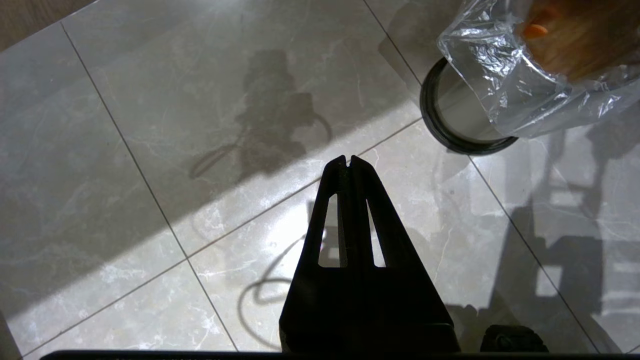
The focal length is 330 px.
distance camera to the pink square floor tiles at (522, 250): pink square floor tiles not found
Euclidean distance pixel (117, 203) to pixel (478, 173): 781 millimetres
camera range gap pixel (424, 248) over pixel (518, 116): 273 millimetres
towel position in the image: towel not visible
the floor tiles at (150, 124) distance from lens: 717 millimetres
